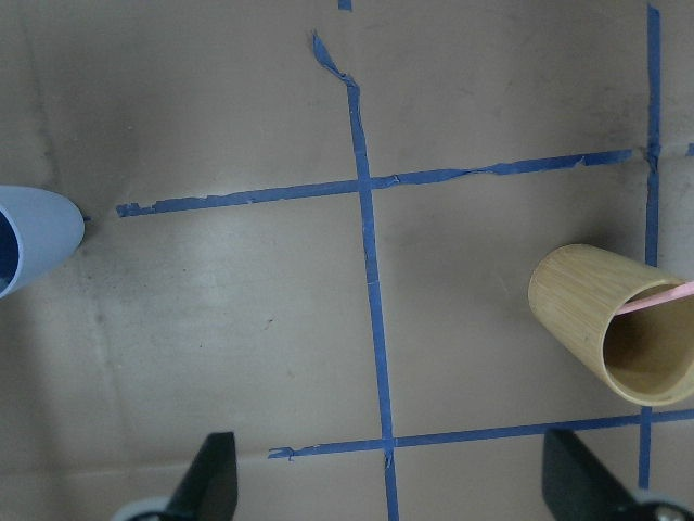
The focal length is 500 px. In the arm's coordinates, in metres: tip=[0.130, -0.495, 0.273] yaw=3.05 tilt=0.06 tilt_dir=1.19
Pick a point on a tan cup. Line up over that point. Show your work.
Tan cup: at (640, 352)
Spot straight below the gripper: (370, 278)
Gap right in the picture: about 0.199 m
Gap up in the picture: about -0.045 m
Picture right, in the arm's axes = (cos(yaw), sin(yaw)) = (cos(3.05), sin(3.05)) = (-0.996, 0.091)
Picture up, in the arm's axes = (-sin(yaw), cos(yaw)) = (-0.091, -0.996)
Move = gap right * picture right + gap up * picture up = 0.199 * (-0.996, 0.091) + (-0.045) * (-0.091, -0.996) = (-0.194, 0.063) m
New position = tip + move = (0.130, -0.495) + (-0.194, 0.063) = (-0.064, -0.432) m
Length of the move = sqrt((-0.194)^2 + 0.063^2) = 0.204 m
Lined up before moving (within 0.02 m)? 0.204 >= 0.02, so no
